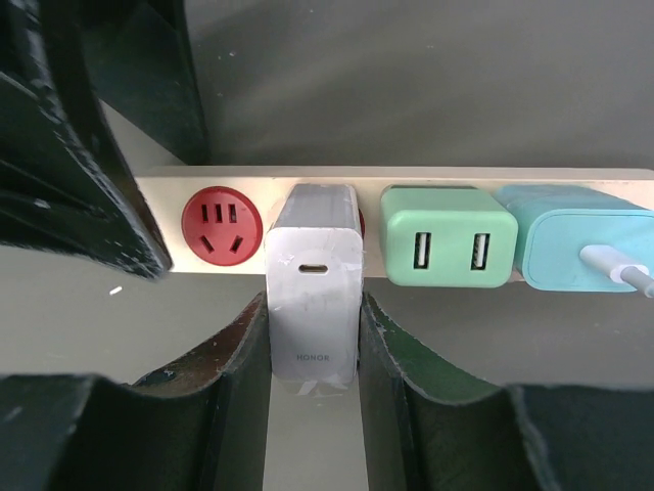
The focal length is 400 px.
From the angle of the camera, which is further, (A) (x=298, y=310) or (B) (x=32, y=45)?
(A) (x=298, y=310)

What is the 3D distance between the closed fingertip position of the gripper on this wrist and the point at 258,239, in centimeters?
4.5

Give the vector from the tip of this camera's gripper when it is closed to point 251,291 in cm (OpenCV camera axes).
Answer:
(-3.7, 0.3, 6.7)

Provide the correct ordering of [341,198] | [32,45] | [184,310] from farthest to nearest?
[184,310]
[341,198]
[32,45]

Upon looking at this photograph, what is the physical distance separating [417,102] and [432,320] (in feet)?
0.364

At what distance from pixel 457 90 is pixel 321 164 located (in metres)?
0.076

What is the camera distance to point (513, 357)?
0.207 meters

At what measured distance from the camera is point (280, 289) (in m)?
0.120

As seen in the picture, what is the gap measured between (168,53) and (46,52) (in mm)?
96

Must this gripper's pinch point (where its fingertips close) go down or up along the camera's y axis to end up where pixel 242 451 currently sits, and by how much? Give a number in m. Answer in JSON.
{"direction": "down", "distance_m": 0.024}

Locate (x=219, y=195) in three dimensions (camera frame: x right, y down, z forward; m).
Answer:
(-0.046, -0.023, 0.170)

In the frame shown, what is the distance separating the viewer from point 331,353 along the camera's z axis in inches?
4.98

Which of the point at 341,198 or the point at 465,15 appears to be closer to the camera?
the point at 341,198

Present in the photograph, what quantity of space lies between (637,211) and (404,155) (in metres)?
0.102

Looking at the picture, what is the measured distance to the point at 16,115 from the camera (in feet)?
0.317

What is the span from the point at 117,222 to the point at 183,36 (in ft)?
0.295

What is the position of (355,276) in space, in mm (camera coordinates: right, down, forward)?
(8, 8, 119)

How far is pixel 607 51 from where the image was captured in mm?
187

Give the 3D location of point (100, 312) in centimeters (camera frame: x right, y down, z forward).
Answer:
(-12.9, 3.6, 22.6)

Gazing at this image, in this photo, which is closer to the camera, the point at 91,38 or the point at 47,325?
the point at 91,38

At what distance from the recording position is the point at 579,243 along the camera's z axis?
0.430 ft

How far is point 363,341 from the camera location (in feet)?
0.412

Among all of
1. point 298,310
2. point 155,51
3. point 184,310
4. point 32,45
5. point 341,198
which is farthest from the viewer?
point 184,310

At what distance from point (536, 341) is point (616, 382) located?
0.150 ft

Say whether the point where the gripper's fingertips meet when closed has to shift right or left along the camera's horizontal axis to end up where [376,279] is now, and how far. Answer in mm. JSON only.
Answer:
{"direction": "right", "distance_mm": 30}

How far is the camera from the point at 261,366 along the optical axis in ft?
0.358

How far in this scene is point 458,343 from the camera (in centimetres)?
20.9
